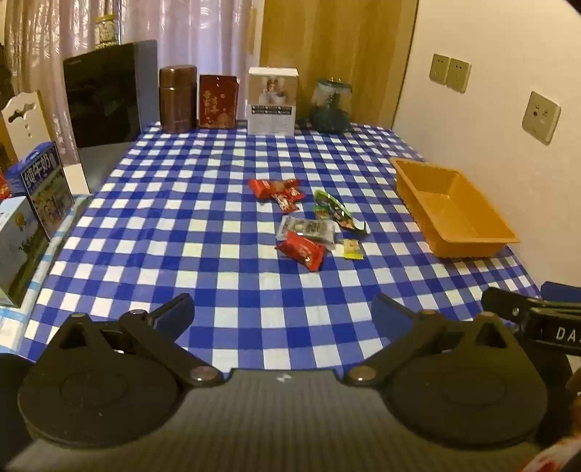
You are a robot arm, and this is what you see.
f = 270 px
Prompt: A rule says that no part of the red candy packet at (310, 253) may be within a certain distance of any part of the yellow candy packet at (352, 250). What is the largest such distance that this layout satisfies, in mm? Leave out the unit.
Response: 32

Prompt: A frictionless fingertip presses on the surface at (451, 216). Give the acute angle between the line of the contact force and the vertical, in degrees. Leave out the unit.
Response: 1

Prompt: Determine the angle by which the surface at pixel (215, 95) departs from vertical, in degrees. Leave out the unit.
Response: 1

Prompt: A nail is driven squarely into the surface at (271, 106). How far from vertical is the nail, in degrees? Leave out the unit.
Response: 89

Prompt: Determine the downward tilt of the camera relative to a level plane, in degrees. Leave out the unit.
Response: 41

